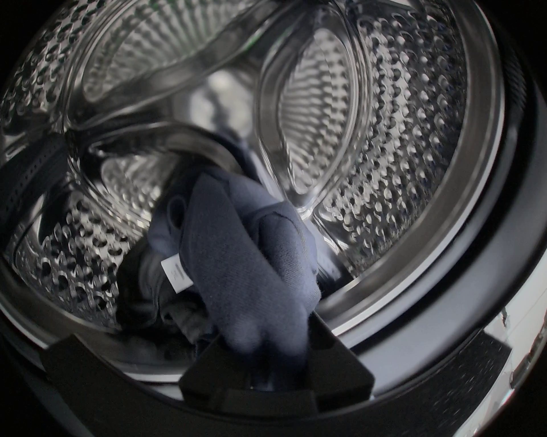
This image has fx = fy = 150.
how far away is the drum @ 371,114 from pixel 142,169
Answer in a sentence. The segment joining pixel 142,169 and the drum @ 371,114 has a length of 37.3 centimetres.
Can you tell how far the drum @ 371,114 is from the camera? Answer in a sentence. As far as I can tell, the drum @ 371,114 is 19.8 centimetres from the camera.
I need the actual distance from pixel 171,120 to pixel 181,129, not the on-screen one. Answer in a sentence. In the real scene, pixel 171,120 and pixel 181,129 are separated by 1.7 centimetres, point to point.
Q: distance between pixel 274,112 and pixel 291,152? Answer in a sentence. The segment joining pixel 274,112 and pixel 291,152 has a length of 7.4 centimetres.
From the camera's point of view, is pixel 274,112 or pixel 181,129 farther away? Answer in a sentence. Of the two, pixel 181,129 and pixel 274,112, the farther is pixel 274,112.
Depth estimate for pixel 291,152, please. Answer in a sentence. The camera's distance to pixel 291,152 comes out to 23.2 centimetres.
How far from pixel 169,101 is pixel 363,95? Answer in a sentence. In the real scene, pixel 363,95 and pixel 169,101 are separated by 29.9 centimetres, point to point.
